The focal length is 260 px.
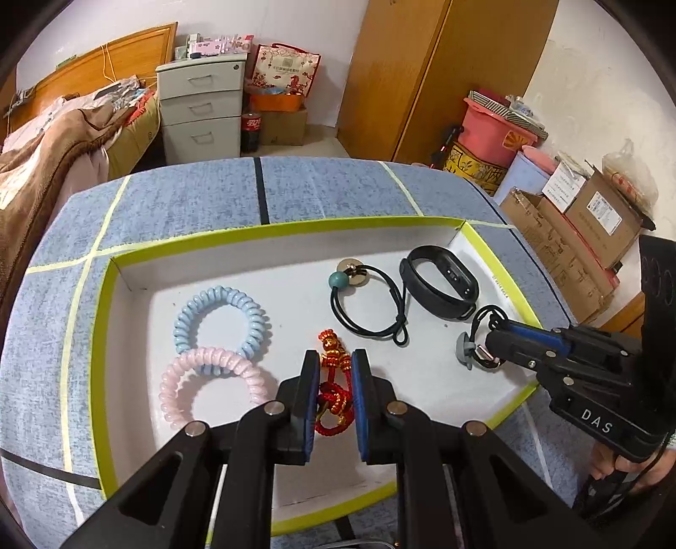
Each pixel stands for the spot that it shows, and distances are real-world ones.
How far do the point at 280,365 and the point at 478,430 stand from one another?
0.338ft

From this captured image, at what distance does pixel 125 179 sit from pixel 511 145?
3.706ft

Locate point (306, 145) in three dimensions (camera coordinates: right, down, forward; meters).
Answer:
(-0.167, -0.880, 1.393)

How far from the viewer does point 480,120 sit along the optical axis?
0.698m

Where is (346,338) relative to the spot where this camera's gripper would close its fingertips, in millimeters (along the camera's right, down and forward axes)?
(7, -7, 21)

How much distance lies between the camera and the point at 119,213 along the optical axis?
17.3cm

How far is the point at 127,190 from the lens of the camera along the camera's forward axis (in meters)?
0.192

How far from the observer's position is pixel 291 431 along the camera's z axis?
0.068m

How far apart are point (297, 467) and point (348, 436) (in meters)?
0.031

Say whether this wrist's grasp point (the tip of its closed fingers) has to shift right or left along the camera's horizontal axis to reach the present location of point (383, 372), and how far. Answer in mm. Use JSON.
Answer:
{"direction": "right", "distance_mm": 29}

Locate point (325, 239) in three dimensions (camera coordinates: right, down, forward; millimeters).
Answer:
(-6, -35, 173)

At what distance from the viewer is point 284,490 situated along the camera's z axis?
3.77 inches

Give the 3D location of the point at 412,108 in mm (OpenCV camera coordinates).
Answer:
(293, -681, 765)

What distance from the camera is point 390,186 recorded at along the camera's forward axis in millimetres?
268

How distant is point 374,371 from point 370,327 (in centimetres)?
2.9

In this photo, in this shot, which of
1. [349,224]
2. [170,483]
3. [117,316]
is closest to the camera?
[170,483]

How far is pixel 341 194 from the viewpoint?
238 mm

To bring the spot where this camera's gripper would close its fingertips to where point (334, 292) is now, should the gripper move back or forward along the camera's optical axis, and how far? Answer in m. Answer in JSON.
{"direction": "forward", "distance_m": 0.030}

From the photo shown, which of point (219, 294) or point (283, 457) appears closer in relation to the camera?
point (283, 457)

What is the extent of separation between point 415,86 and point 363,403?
1034mm

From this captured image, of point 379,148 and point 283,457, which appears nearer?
point 283,457

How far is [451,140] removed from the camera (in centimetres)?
85.1

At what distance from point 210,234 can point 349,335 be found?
4.04 inches

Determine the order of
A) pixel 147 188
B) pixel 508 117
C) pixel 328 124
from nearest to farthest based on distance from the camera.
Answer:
pixel 147 188, pixel 508 117, pixel 328 124

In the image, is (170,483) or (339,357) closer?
(170,483)

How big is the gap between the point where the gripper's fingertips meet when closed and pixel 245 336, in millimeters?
51

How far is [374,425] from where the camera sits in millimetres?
70
